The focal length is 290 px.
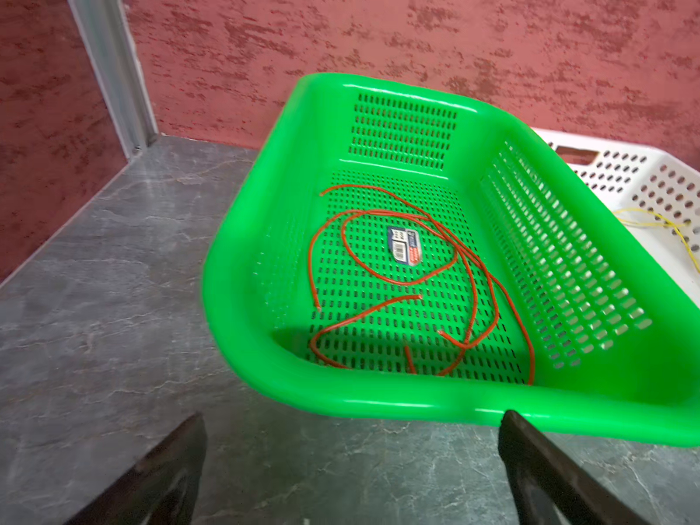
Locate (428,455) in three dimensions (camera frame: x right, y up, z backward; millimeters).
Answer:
(49, -113, -185)

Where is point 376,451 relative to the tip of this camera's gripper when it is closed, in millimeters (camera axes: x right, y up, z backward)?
(15, -59, -86)

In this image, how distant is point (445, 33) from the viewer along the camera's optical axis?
0.334 meters

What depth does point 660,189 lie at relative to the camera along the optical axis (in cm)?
40.2

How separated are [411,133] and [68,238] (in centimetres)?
37.4

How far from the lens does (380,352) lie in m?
0.222

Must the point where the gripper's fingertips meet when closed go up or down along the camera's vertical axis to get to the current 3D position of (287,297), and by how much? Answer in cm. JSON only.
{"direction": "up", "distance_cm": 2.6}

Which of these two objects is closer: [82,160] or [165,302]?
[165,302]

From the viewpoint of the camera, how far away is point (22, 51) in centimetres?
26.5

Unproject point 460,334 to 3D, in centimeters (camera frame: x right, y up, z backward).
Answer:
(9.0, -5.5, -24.1)

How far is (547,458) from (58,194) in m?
0.448

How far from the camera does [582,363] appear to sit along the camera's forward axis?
19.8 centimetres

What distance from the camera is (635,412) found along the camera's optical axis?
0.379 ft

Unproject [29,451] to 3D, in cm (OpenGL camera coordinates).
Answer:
(-16.9, -9.3, -15.7)

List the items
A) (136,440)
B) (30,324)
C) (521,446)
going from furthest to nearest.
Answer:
(30,324) → (136,440) → (521,446)

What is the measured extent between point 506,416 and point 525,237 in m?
0.230

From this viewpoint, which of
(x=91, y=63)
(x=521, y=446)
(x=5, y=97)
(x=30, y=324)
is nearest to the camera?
(x=521, y=446)

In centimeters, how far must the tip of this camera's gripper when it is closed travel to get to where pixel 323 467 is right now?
10.0

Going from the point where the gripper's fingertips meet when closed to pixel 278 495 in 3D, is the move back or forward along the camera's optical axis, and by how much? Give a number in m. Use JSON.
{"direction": "forward", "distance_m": 0.065}

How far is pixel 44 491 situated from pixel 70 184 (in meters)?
0.304

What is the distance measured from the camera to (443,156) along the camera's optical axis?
401 millimetres

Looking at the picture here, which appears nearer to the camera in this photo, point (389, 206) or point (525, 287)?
point (525, 287)

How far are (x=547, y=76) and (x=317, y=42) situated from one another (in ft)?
0.929

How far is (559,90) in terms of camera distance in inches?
14.55

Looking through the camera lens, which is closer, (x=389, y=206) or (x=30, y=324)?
(x=30, y=324)

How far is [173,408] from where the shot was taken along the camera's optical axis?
0.180 meters

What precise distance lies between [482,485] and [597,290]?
0.143m
